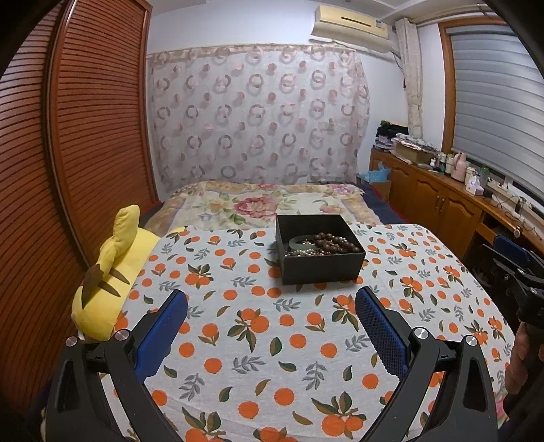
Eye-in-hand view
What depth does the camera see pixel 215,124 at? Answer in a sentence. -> Looking through the camera, pixel 215,124 is about 1.839 meters away.
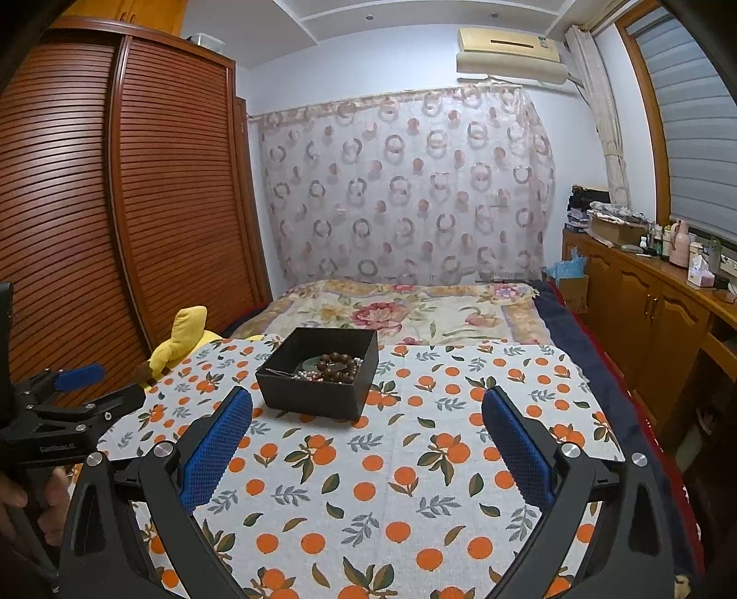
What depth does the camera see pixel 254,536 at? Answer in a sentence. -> Looking through the camera, pixel 254,536 is about 0.178 meters away.
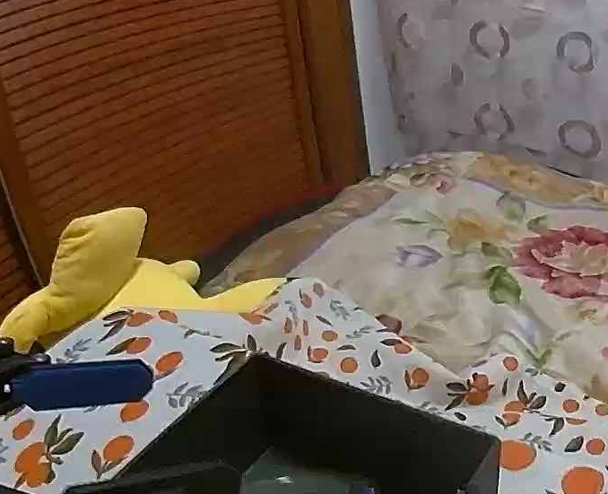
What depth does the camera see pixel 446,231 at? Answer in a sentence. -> Looking through the camera, pixel 446,231 is about 1.069 meters away.
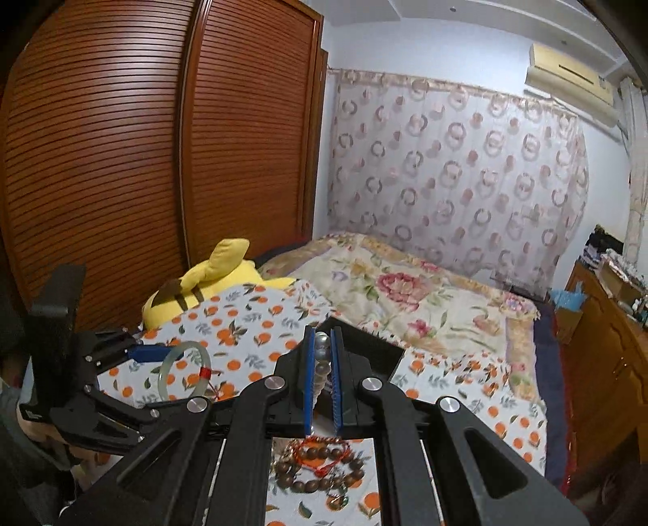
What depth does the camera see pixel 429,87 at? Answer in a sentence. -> Looking through the camera, pixel 429,87 is about 1.460 meters away.
